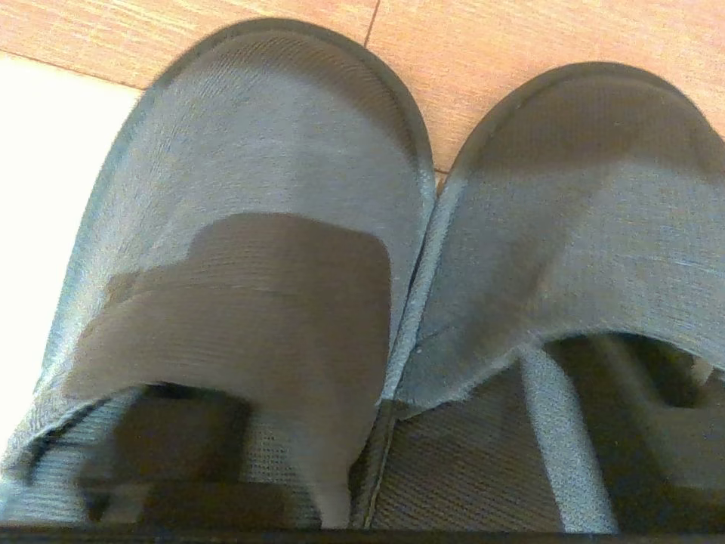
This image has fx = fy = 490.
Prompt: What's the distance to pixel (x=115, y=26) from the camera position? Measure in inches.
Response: Approximately 7.9 in

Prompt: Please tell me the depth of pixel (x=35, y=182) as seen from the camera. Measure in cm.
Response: Approximately 17.8 cm

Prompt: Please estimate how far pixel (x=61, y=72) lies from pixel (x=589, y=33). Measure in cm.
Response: Approximately 22.7 cm

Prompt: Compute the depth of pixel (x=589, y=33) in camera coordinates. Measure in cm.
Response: Approximately 22.5 cm

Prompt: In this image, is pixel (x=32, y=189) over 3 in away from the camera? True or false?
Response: True

